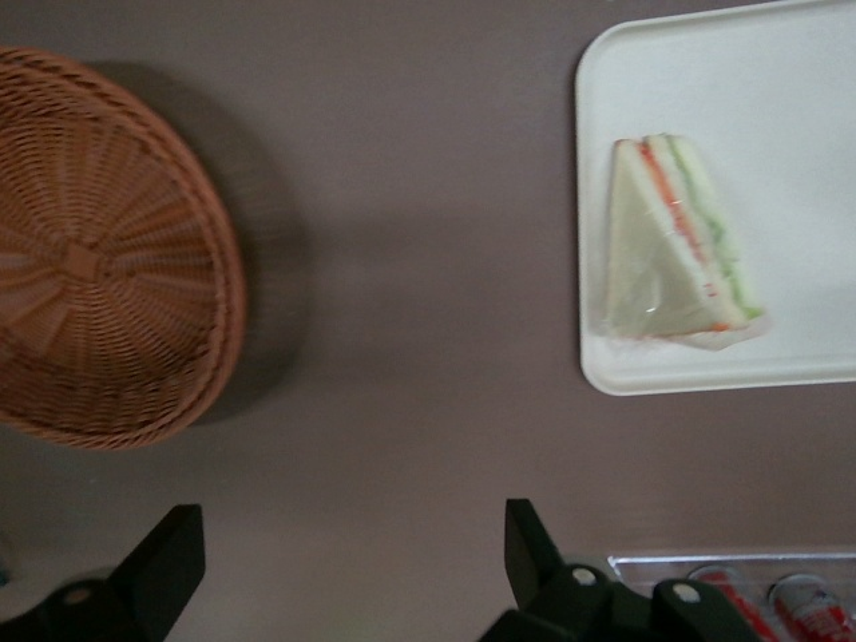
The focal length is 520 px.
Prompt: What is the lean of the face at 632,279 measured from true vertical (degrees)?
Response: 88°

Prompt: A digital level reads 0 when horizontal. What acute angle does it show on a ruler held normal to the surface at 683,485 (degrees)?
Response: 90°

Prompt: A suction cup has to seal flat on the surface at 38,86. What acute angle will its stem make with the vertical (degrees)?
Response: 57°

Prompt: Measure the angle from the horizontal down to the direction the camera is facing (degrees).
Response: 71°

